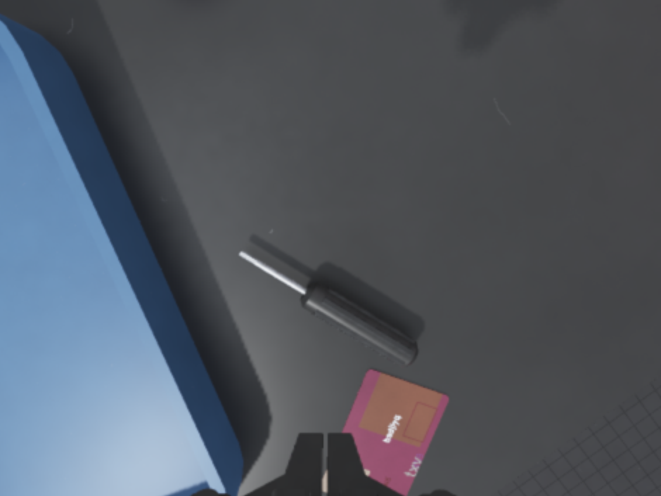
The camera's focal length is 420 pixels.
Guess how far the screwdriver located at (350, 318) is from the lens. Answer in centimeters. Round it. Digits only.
23

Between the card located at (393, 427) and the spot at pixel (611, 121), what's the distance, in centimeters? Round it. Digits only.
22

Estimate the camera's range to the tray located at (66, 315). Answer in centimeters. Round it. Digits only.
24

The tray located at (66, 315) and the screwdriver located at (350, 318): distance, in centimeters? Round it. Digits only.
16

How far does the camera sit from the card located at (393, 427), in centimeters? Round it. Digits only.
26

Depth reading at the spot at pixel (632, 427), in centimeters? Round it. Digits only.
111

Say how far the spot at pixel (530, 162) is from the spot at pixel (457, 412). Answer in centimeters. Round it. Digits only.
16

